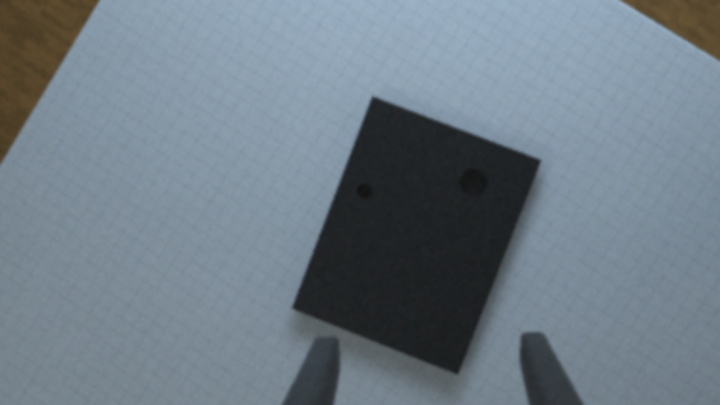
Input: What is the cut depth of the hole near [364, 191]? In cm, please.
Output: 0.6 centimetres.
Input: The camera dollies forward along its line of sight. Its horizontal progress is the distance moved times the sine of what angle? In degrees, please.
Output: 9 degrees.
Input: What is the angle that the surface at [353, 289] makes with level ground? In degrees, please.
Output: 0 degrees.
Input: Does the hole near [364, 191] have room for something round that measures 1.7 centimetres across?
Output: No.
